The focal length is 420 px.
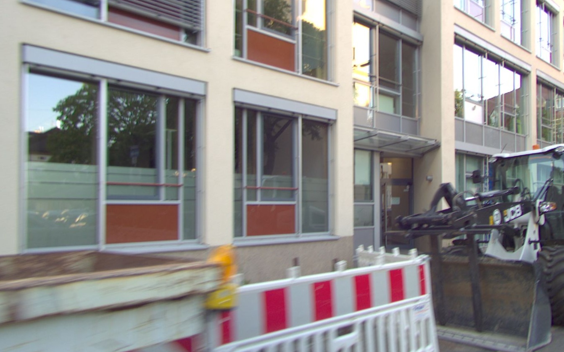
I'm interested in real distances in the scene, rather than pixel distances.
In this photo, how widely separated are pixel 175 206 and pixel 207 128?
1.36m

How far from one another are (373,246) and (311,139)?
205 inches

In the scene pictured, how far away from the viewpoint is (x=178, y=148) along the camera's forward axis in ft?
27.6

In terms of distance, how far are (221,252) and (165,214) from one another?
1.13m

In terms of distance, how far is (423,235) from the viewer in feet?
16.5

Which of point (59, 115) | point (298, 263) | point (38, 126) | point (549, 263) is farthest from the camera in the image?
point (38, 126)

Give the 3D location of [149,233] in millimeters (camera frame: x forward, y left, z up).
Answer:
(6595, 2068, -871)

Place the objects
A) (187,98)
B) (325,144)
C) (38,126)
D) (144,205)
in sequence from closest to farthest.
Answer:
(144,205) → (187,98) → (325,144) → (38,126)

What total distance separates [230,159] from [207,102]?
1.01 meters

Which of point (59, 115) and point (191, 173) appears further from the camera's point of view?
point (59, 115)

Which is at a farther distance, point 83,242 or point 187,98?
point 187,98

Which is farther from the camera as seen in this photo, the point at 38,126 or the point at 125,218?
the point at 38,126

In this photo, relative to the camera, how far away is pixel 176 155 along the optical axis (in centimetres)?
842

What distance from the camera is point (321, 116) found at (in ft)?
28.8

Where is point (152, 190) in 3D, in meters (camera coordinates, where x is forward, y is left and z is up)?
(6.67, 2.04, -0.23)

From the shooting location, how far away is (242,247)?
24.2 feet

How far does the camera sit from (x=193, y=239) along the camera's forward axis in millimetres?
7058

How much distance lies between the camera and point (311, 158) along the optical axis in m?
9.88

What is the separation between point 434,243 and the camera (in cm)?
525

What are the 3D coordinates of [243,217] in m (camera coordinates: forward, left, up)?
(7.66, 0.70, -0.74)

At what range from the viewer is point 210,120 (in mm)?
7164

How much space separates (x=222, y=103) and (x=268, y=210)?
212 cm

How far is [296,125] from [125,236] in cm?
391
